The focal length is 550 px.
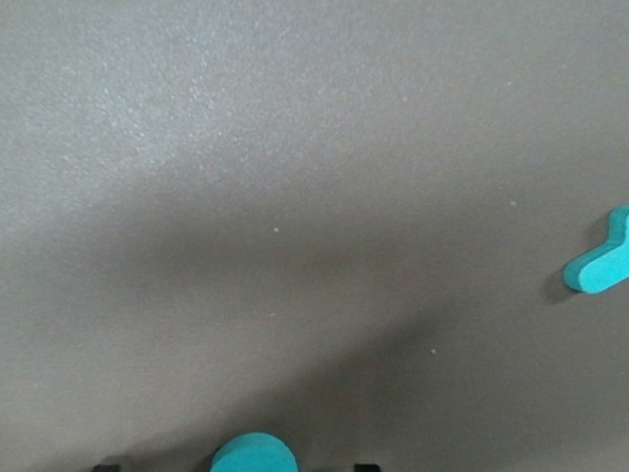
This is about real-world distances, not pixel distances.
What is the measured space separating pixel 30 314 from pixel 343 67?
0.10m

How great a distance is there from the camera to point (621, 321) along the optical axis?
0.16m

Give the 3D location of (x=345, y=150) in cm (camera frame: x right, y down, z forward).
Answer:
(0.8, -2.2, 14.7)

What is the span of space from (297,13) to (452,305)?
8.7cm

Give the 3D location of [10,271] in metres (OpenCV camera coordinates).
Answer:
(-0.079, 0.009, 0.137)

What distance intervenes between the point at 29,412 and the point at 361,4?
138 millimetres

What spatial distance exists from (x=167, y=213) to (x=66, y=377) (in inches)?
2.06

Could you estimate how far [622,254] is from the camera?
155mm

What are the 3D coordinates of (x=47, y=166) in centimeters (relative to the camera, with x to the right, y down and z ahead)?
(-6.8, -1.8, 13.6)

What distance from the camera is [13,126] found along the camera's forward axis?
0.441 ft

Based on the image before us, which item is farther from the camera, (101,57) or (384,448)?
(384,448)

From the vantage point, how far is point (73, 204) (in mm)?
138

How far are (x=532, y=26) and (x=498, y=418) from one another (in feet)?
0.35

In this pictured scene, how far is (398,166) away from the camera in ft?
0.49

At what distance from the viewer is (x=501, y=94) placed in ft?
0.50

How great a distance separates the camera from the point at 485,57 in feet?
0.49

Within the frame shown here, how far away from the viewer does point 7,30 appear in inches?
5.21

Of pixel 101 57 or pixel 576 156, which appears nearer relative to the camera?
pixel 101 57

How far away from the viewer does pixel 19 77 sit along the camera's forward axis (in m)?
0.13
